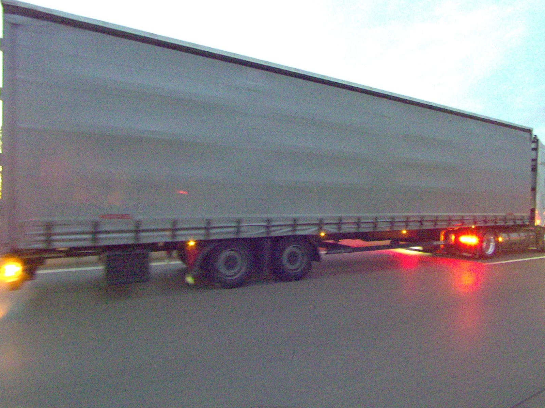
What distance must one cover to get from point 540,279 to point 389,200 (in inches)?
142

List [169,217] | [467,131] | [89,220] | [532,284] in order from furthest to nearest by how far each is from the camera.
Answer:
1. [467,131]
2. [532,284]
3. [169,217]
4. [89,220]

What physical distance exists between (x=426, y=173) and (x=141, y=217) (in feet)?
22.0

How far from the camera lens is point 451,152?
345 inches

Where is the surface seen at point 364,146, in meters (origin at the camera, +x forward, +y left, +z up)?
(7.27, -2.02, 1.20)

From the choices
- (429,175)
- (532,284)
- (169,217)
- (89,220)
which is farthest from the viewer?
(429,175)

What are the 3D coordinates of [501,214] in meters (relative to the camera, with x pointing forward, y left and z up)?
(10.01, -6.97, -0.31)

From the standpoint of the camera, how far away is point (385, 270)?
7.95m

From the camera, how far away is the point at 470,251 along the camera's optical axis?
9338 millimetres

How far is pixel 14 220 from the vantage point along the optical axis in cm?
443

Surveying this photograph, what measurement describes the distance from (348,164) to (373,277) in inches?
94.3

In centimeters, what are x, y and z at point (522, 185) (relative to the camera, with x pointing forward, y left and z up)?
(1061, -808, 58)

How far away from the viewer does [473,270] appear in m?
8.09

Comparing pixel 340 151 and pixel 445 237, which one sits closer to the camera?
pixel 340 151

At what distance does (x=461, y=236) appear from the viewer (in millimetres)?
9043

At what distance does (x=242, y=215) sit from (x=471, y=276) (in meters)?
5.36

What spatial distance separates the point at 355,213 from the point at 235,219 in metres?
2.77

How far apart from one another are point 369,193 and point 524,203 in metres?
6.93

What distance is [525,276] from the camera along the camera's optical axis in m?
7.52

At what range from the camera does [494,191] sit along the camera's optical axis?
9733 millimetres

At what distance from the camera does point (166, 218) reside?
5308 millimetres

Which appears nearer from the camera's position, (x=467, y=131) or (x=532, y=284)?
(x=532, y=284)

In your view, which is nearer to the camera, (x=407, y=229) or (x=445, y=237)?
(x=407, y=229)
